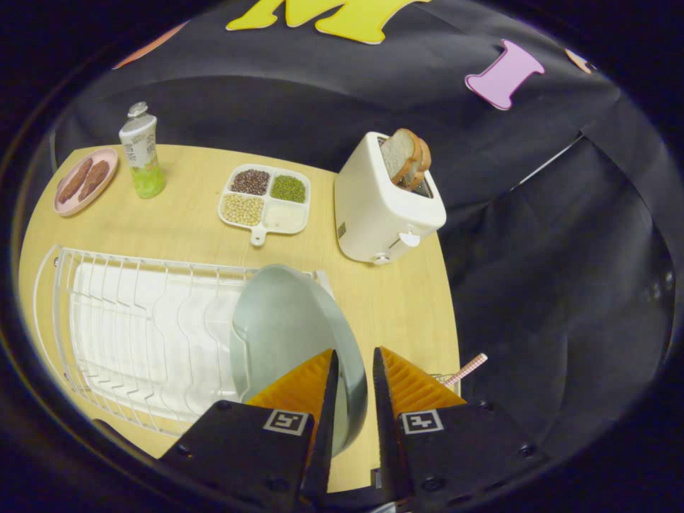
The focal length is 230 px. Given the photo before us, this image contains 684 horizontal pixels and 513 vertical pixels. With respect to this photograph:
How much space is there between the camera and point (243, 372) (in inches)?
9.54

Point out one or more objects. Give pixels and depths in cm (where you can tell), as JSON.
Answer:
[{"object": "white toaster", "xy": [383, 213], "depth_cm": 33.1}, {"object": "thin checked handle", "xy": [467, 369], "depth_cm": 23.4}, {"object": "counter", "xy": [387, 298], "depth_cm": 44.5}, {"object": "dish rack", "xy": [137, 335]}, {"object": "plate", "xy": [283, 328]}, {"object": "tube-like bottle", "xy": [140, 153]}]

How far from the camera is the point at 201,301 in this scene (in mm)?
293

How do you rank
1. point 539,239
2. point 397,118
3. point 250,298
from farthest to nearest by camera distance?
point 539,239 > point 397,118 > point 250,298

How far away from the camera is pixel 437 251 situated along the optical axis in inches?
22.29

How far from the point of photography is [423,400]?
0.080 metres

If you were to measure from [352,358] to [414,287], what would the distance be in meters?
0.386

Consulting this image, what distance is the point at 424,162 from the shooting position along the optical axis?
1.039 feet

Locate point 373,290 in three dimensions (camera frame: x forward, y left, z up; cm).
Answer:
(44.3, -6.2, -7.6)

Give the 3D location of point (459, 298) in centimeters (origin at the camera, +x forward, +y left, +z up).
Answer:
(80.3, -46.1, -19.0)

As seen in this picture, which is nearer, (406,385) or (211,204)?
(406,385)

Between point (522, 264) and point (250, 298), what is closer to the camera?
point (250, 298)

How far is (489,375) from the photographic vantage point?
0.566 metres

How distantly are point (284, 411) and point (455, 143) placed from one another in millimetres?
724

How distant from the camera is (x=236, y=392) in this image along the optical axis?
24.1 cm

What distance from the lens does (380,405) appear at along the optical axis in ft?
0.273

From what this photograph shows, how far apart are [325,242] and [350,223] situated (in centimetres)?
8.1

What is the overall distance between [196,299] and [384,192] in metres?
0.338
